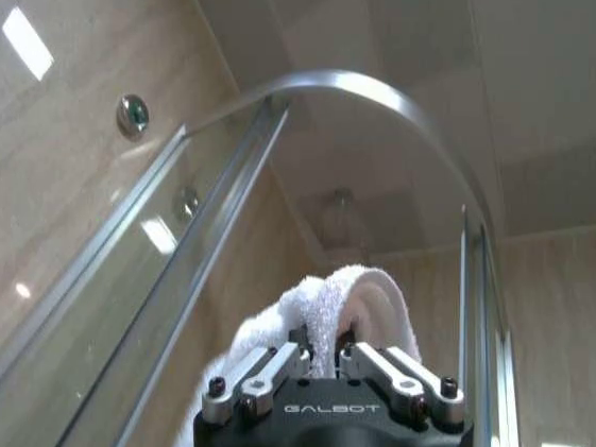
| distance the point at (x=499, y=65) to the point at (x=444, y=121) (centimeters) | 20.5 |
| the point at (x=595, y=143) camera range (centimeters) | 107.3 |
| depth to the point at (x=419, y=201) (centimeters) | 136.8 |
| range to the point at (x=399, y=11) (centimeters) | 107.3 |
